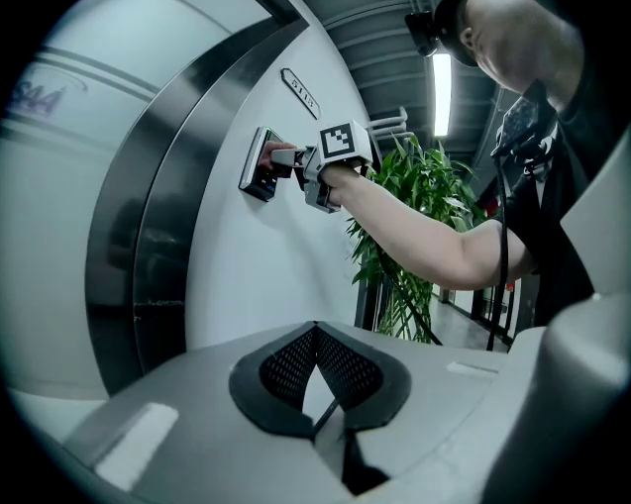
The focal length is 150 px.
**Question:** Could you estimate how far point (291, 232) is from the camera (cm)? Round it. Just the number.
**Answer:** 44

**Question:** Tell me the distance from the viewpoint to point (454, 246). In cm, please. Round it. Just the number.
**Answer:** 19

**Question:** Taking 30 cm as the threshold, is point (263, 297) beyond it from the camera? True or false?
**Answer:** true

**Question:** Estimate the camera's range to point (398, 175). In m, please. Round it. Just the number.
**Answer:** 0.51

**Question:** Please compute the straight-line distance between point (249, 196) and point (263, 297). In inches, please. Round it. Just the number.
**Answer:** 10

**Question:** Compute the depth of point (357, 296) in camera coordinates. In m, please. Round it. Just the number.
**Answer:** 1.02

